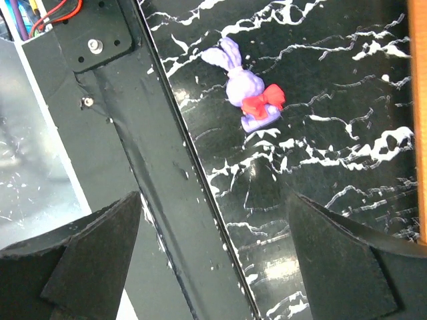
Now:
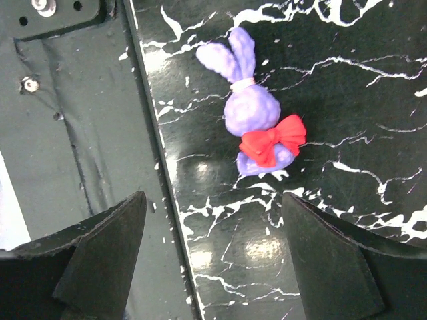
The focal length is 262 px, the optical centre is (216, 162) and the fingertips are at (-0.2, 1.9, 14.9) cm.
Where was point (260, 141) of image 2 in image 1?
[254, 102]
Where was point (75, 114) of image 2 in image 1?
[120, 117]
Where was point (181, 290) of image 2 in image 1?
[217, 239]
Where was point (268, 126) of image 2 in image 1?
[258, 93]
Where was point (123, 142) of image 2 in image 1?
[157, 131]
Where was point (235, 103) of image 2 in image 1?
[233, 82]
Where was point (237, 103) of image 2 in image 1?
[233, 82]
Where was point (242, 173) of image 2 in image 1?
[247, 133]
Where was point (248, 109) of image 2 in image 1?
[242, 84]
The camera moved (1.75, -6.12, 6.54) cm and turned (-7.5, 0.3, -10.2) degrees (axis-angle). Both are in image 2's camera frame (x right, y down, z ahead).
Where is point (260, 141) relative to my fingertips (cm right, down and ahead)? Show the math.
In image 1: (254, 102)
Lens distortion: small
Corrected for the turn = (254, 102) rotated by (7.5, -0.3, 10.2) degrees = (268, 73)
Disparity in y = 73 - 141 = -68 px
Pixels from centre = 73 - 162 = -89 px
Depth = (focal length × move down - pixels from centre × move ahead) / disparity = (262 × (-6.12) - (-89) × 6.54) / (-68) = (-1603.44 - (-582.06)) / (-68) = -1021.38 / (-68) = 15.0 cm
Right of the camera = (x - centre x) × depth / focal length = (260 - 216) × 15.0 / 262 = 2.5 cm
Down from the camera = (y - centre y) × depth / focal length = (141 - 162) × 15.0 / 262 = -1.2 cm
Offset = (right, down, depth) - fingertips = (2.5, -1.2, 15.0) - (-0.2, 1.9, 14.9) = (2.7, -3.1, 0.1) cm
Would the fingertips close on that exact spot? no
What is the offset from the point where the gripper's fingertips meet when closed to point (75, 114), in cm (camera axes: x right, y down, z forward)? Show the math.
In image 1: (120, 117)
Lens distortion: small
Corrected for the turn = (120, 117) rotated by (7.5, -0.3, 10.2) degrees = (128, 63)
Disparity in x = 128 - 75 = 53 px
Pixels from centre = 128 - 216 = -88 px
Depth = (focal length × move right - pixels from centre × move ahead) / disparity = (262 × 1.75 - (-88) × 6.54) / 53 = (458.5 - (-575.52)) / 53 = 1034.02 / 53 = 19.5 cm
Right of the camera = (x - centre x) × depth / focal length = (75 - 216) × 19.5 / 262 = -10.5 cm
Down from the camera = (y - centre y) × depth / focal length = (114 - 162) × 19.5 / 262 = -3.6 cm
Offset = (right, down, depth) - fingertips = (-10.5, -3.6, 19.5) - (-0.2, 1.9, 14.9) = (-10.3, -5.5, 4.6) cm
Would the fingertips close on that exact spot? no
